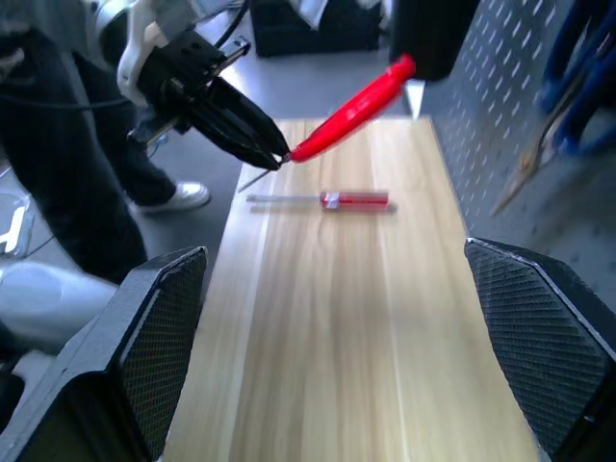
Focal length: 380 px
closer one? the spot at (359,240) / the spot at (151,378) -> The spot at (151,378).
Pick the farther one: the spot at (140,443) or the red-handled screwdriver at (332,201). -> The red-handled screwdriver at (332,201).
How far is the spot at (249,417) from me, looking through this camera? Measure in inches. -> Around 12 inches.
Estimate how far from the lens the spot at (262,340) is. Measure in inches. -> Around 14 inches.
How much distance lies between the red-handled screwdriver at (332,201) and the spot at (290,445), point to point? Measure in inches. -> Around 11 inches.
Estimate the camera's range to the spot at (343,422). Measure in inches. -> Around 12 inches.
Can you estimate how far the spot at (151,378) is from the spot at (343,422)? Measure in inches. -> Around 11 inches.
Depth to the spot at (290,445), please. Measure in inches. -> Around 12 inches.
